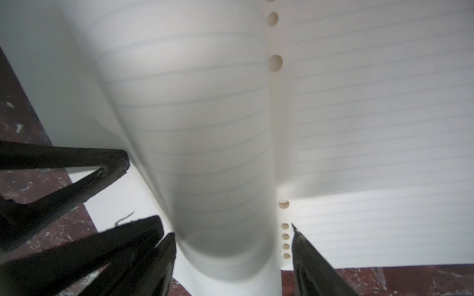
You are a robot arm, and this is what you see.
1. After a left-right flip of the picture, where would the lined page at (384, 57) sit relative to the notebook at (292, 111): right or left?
left
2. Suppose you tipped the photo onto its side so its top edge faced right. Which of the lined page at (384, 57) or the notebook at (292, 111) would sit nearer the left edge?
the notebook
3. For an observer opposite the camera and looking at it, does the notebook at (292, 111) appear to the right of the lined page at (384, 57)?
yes
